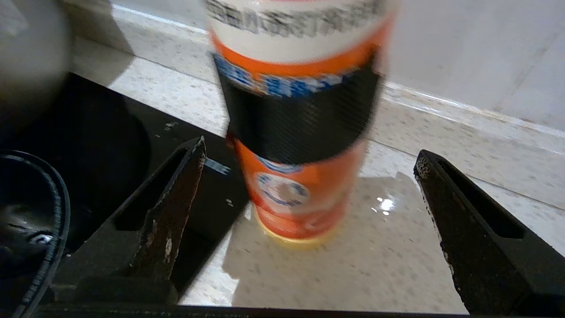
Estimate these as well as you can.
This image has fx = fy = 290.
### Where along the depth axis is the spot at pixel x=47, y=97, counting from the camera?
Approximately 222 mm.

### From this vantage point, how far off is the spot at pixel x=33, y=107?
214 mm, roughly.

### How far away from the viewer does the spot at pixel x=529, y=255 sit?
64 mm or so.

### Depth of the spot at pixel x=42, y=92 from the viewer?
Depth: 215 mm.

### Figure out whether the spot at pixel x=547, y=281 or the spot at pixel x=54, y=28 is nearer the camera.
Pretty sure it's the spot at pixel x=547, y=281.

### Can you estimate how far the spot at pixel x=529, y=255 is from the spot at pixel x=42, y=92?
~292 mm

